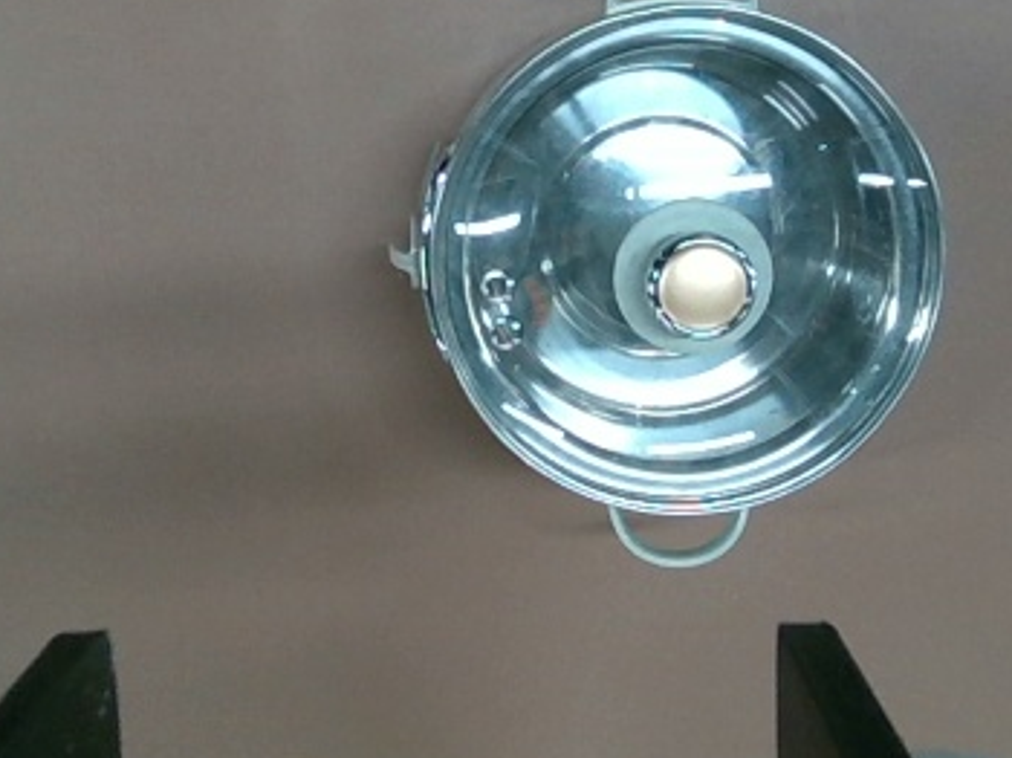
The pot width, in millimetres? Answer in JSON.

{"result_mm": 240}

